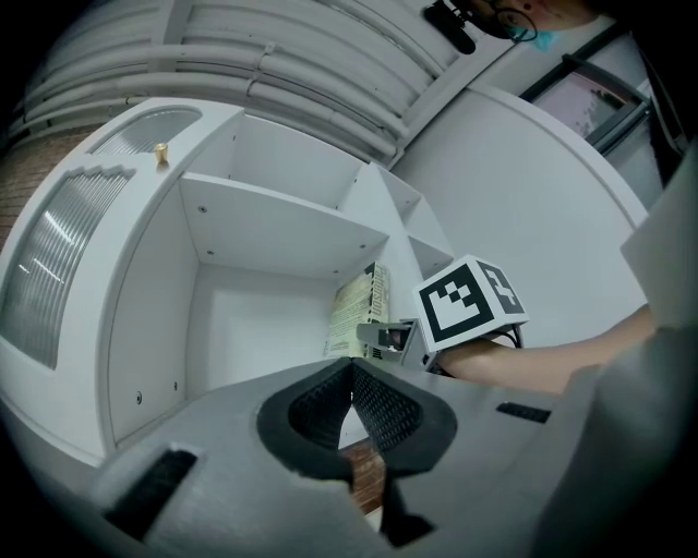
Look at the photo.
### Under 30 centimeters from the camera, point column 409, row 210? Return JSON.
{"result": false}

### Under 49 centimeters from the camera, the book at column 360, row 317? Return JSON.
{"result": true}

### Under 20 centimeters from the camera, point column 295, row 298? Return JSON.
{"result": false}

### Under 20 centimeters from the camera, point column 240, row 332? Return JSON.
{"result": false}

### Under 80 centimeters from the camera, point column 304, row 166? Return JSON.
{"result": true}

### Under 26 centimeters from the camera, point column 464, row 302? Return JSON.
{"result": true}

